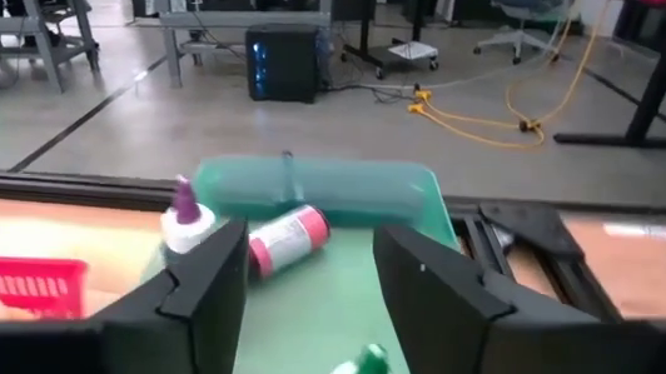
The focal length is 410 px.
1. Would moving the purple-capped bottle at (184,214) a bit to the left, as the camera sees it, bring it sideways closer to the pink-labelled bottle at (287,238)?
No.
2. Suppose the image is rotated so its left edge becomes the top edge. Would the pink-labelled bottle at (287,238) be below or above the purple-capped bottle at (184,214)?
Below.
